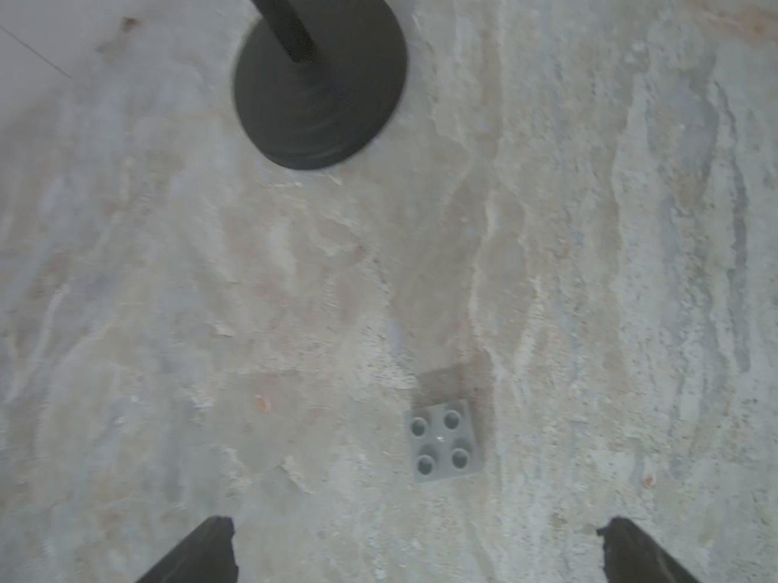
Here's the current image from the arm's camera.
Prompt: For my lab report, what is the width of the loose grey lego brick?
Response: around 3.2 cm

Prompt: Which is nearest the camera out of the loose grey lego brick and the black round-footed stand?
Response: the loose grey lego brick

